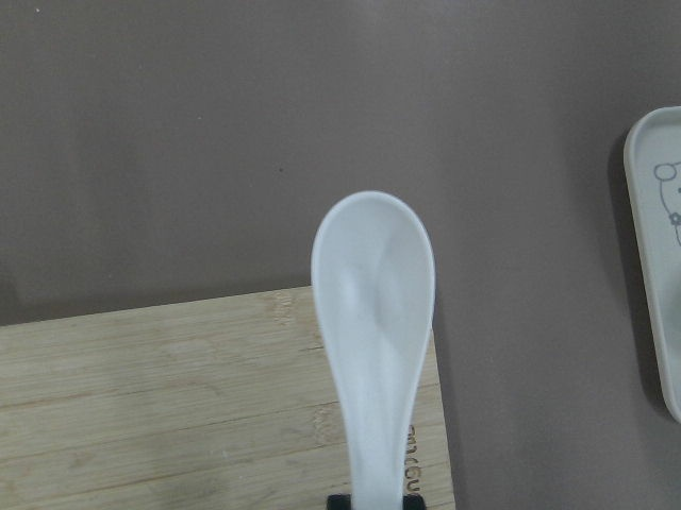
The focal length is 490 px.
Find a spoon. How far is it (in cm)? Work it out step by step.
Pixel: (372, 254)
Edge pixels: (326, 350), (425, 350)
Size in pixels = 425 − 326 = 99 px
Actual size ≈ 3.3 cm
Depth = focal length × actual size / size in pixels = 490 × 3.3 / 99 = 16.3 cm
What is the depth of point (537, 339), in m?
0.32
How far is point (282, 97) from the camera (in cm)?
29.2
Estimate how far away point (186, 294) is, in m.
0.27
